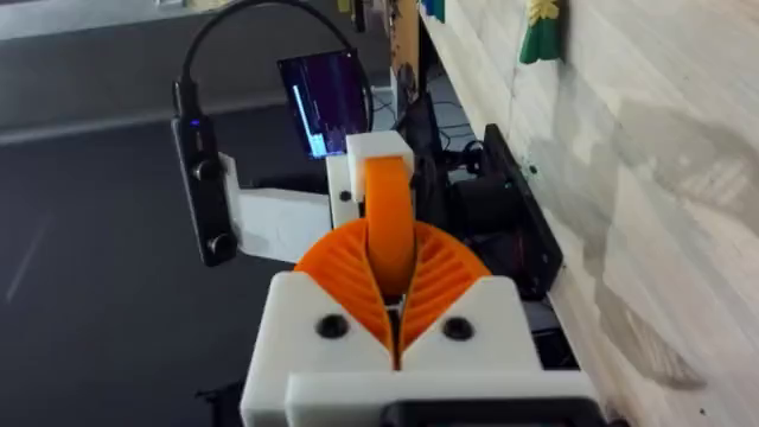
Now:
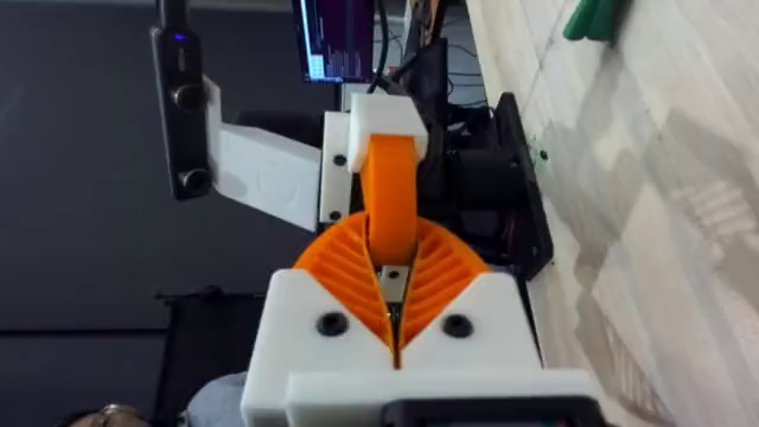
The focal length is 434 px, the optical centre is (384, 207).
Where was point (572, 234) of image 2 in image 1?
[573, 232]
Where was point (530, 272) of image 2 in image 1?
[548, 281]
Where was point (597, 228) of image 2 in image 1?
[592, 220]
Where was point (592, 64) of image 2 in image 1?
[552, 80]
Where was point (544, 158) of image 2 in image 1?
[534, 172]
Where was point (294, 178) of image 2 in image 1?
[310, 225]
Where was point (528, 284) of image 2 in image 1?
[548, 293]
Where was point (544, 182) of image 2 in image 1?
[539, 193]
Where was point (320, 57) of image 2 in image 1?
[320, 136]
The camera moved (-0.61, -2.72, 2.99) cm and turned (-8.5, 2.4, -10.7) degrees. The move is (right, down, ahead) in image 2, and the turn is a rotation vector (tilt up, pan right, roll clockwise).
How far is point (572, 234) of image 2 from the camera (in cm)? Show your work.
Match in image 1: (573, 232)
Lens distortion: small
With the camera's turn undone = (573, 232) rotated by (8.5, -2.4, 10.7) degrees = (549, 200)
Disparity in y = 200 - 234 = -34 px
Pixels from centre = 200 - 207 = -7 px
Depth = (focal length * move down - pixels from centre * move ahead) / disparity = (434 * (-2.72) - (-7) * 2.99) / (-34) = (-1180.48 - (-20.93)) / (-34) = -1159.55 / (-34) = 34.1 cm
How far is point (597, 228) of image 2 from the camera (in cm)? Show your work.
Match in image 1: (592, 220)
Lens distortion: small
With the camera's turn undone = (592, 220) rotated by (8.5, -2.4, 10.7) degrees = (570, 192)
Disparity in y = 192 - 228 = -36 px
Pixels from centre = 192 - 207 = -15 px
Depth = (focal length * move down - pixels from centre * move ahead) / disparity = (434 * (-2.72) - (-15) * 2.99) / (-36) = (-1180.48 - (-44.85)) / (-36) = -1135.63 / (-36) = 31.5 cm
